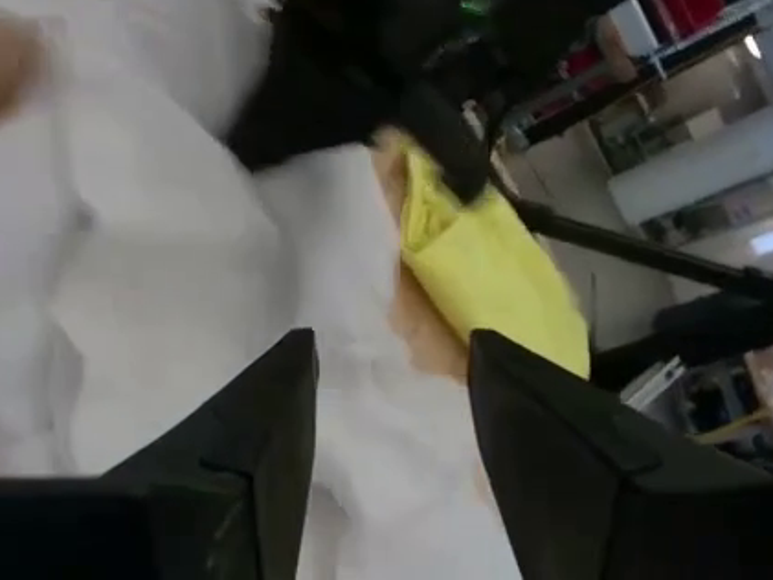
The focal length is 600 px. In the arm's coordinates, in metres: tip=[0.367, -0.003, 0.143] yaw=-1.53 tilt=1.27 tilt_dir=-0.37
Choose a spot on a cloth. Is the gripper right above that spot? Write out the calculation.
Cloth: pixel (160, 268)
Spot straight below the gripper: (5, 511)
Error right in the image ≈ 0.020 m
Error up in the image ≈ 0.098 m
Image right, in the arm's axes = (cos(yaw), sin(yaw)) = (cos(-1.53), sin(-1.53)) = (0.041, -0.999)
Image up, in the arm's axes = (-sin(yaw), cos(yaw)) = (0.999, 0.041)
Move = error right * image right + error up * image up = 0.020 * (0.041, -0.999) + 0.098 * (0.999, 0.041) = (0.099, -0.016) m
Goal = tip + move = (0.367, -0.003) + (0.099, -0.016) = (0.466, -0.019) m
Length of the move = sqrt(0.099^2 + (-0.016)^2) = 0.100 m
Lined up (within 0.02 m)? 0.100 >= 0.02, so no
